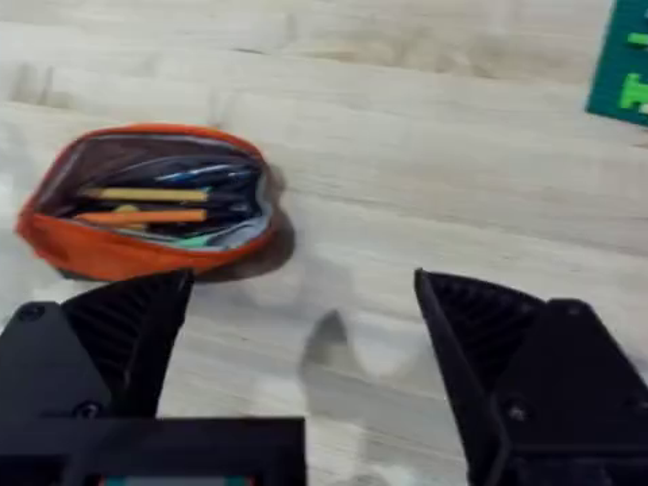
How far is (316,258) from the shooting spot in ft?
1.439

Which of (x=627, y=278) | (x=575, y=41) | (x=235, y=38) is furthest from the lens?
(x=235, y=38)

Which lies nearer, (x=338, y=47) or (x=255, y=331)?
(x=255, y=331)

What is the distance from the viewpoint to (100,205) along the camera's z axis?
435 mm

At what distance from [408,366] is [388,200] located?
14.3 centimetres

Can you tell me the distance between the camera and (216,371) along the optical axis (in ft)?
1.417

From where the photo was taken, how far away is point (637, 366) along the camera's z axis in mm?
392

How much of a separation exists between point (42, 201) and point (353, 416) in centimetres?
30.6

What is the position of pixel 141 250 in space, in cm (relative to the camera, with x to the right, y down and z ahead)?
(-14.1, 0.6, 37.4)

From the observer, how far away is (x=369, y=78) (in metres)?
0.463

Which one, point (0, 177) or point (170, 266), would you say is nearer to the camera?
point (170, 266)

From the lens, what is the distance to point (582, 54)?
0.442 metres

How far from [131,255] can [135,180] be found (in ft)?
0.293

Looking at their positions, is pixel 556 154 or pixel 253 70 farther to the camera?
pixel 253 70

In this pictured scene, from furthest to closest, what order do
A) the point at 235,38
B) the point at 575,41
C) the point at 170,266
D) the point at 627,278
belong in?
the point at 235,38 > the point at 575,41 > the point at 627,278 > the point at 170,266

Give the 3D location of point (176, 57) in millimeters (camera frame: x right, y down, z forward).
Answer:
(-151, -190, 495)

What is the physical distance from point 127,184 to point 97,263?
7.8 cm

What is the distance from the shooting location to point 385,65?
46.4cm

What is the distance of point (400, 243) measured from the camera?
1.416 feet

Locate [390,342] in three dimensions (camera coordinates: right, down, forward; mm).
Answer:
(55, 83, 418)

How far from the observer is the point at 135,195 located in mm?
428

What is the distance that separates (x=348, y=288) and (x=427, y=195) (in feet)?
0.349

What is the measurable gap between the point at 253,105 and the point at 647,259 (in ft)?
1.189
